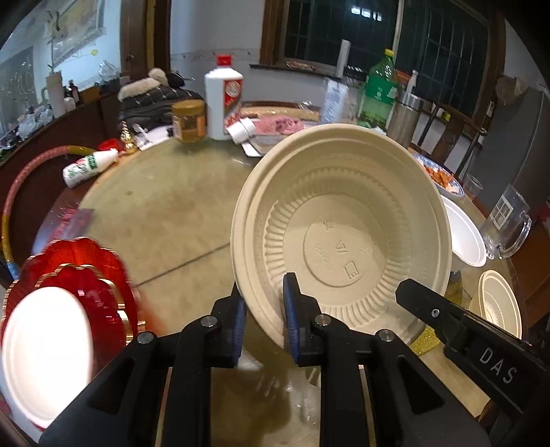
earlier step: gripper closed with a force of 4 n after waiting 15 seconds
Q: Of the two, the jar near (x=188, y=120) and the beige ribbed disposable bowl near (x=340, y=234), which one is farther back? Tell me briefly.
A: The jar is more distant.
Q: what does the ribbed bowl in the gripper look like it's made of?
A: it looks like it's made of beige plastic or a similar disposable material.
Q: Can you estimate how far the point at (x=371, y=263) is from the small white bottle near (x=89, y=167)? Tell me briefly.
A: About 52.1 cm, straight-line.
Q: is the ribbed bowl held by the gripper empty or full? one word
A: empty
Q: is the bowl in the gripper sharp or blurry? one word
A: sharp
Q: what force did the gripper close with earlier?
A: it closed with a force of 4 n.
